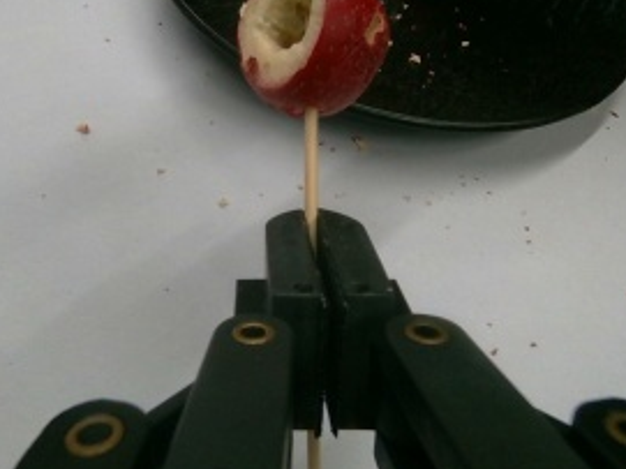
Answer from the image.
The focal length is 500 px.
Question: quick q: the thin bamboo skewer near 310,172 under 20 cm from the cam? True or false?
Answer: True.

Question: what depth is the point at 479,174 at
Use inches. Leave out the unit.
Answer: 7.4

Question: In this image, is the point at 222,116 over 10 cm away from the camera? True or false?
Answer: True.

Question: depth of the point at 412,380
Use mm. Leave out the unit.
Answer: 63

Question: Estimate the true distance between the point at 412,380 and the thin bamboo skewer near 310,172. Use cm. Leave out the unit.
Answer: 5.4

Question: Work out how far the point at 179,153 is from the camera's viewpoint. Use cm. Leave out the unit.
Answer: 16.7

